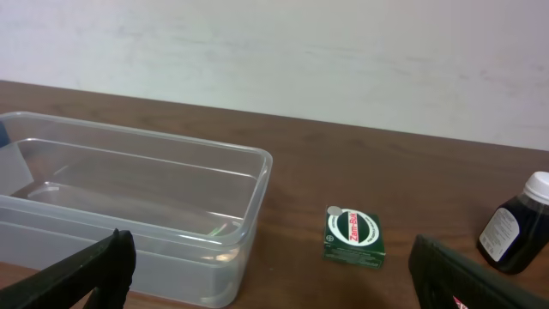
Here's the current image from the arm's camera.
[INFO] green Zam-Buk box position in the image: (352, 235)
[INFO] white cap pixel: (538, 186)
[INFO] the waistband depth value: no waistband in view
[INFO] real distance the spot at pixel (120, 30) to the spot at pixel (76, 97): 19 cm
